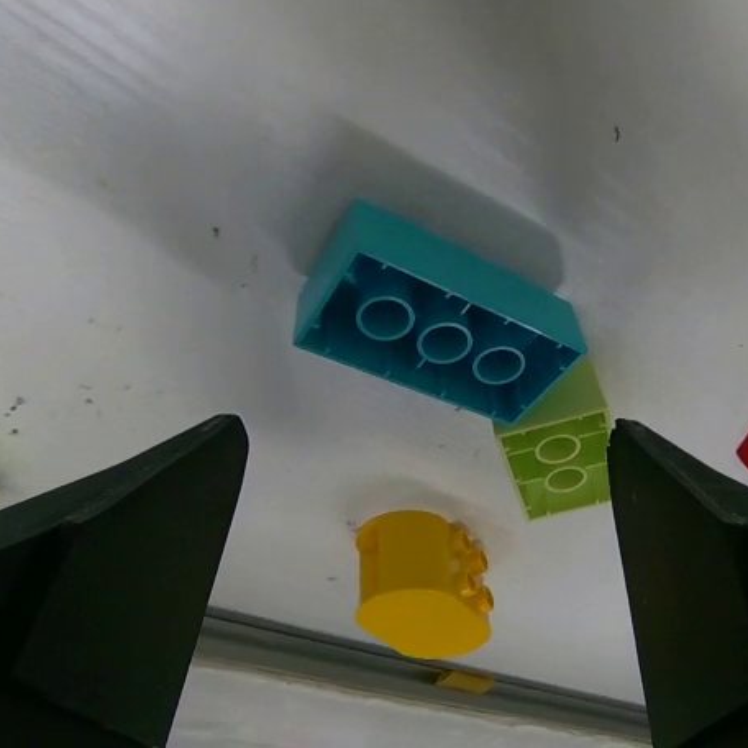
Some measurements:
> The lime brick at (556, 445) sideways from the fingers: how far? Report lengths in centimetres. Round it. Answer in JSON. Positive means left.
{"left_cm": -4}
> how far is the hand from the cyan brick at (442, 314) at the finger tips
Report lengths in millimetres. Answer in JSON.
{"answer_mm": 28}
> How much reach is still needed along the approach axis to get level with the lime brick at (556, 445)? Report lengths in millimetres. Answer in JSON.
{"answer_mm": 17}
